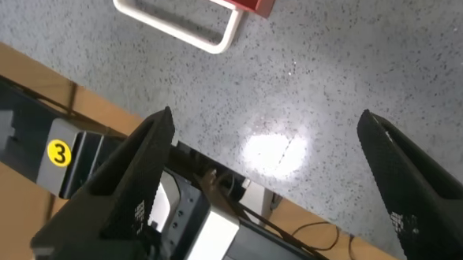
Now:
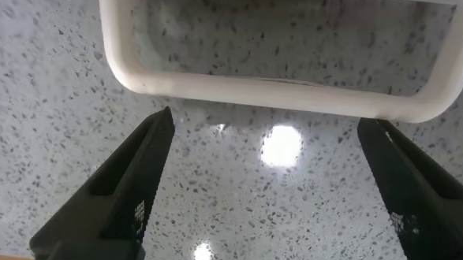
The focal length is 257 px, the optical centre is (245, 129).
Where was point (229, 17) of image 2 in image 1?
out of view
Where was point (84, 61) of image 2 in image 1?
out of view
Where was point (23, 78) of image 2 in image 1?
out of view
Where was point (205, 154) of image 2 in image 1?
[148, 30]
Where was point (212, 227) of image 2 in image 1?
[141, 76]
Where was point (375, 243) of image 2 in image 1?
[218, 113]
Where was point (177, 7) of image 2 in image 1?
out of view
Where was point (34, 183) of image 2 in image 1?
[68, 23]
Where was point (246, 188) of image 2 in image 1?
[162, 56]
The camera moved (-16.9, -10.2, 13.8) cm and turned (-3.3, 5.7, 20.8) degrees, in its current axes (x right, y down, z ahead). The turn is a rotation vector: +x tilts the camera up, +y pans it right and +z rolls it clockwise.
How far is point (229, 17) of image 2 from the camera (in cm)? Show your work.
Match in image 1: out of view, so can't triangulate
Estimated depth ~ 13.6 cm
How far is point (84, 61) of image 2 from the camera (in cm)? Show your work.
Match in image 1: out of view, so can't triangulate
Estimated depth ~ 14.8 cm
